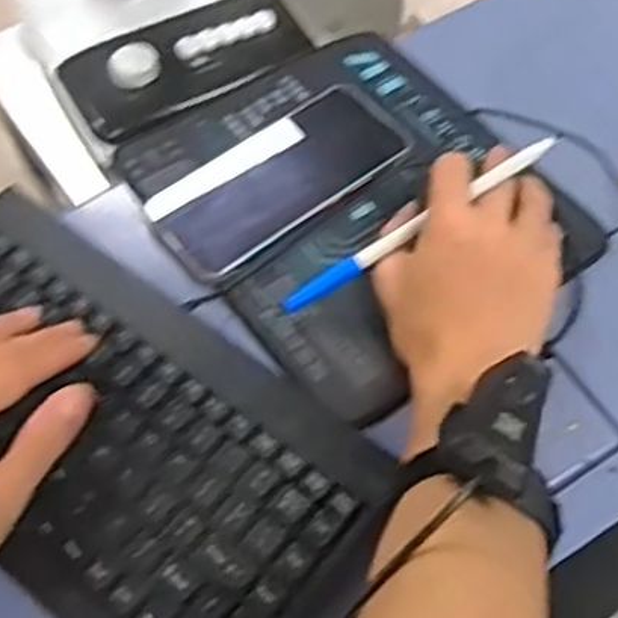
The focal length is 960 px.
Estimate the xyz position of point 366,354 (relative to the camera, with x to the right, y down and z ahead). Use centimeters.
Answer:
(3.2, 2.4, 53.0)

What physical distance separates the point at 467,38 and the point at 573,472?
1.097ft

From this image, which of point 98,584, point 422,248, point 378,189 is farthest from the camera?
point 378,189

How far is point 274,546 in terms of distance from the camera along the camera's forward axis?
1.498 feet

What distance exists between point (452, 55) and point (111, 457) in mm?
368

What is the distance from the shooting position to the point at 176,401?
500 millimetres

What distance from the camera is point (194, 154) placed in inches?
24.23

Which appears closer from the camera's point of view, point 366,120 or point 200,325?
point 200,325

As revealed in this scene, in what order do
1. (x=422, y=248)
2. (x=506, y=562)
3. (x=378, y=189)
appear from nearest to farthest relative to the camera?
(x=506, y=562)
(x=422, y=248)
(x=378, y=189)

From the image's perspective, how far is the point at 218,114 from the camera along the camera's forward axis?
2.127 ft

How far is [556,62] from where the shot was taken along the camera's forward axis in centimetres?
65.9

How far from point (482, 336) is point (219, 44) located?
632 mm

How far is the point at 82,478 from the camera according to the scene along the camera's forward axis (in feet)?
1.59

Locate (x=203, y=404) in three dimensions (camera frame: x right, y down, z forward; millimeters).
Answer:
(-51, 47, 497)

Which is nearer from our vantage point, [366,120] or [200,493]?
[200,493]

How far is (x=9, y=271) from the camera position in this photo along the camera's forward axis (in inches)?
21.83

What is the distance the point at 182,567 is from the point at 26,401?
4.16 inches

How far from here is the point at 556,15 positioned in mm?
666

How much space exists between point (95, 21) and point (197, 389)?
65.6 centimetres

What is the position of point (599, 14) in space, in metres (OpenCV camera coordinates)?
(0.207, -0.211, 0.660)

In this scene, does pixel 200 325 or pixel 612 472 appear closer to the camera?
pixel 612 472

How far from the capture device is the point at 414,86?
0.64m

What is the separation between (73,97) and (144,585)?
0.68 meters
